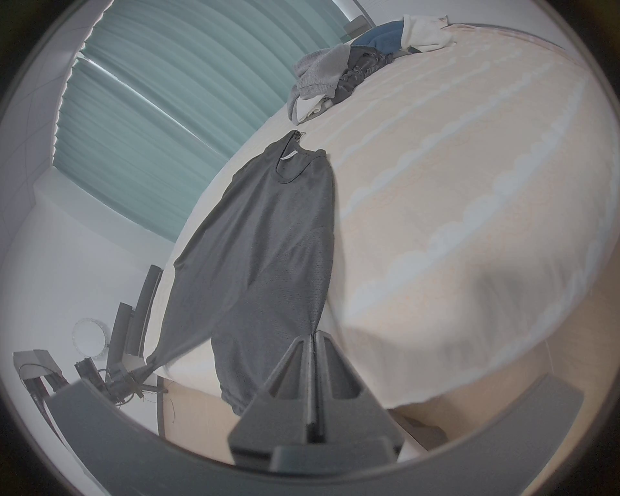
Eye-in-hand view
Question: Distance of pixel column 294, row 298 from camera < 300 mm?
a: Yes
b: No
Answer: a

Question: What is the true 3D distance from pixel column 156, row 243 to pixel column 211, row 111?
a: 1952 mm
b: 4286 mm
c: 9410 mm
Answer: a

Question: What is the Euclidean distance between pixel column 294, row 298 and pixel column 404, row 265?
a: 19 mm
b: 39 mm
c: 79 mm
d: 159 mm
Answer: c

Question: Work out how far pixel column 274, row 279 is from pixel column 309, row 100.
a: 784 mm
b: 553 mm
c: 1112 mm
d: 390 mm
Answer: d

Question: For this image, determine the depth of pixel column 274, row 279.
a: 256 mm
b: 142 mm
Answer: b

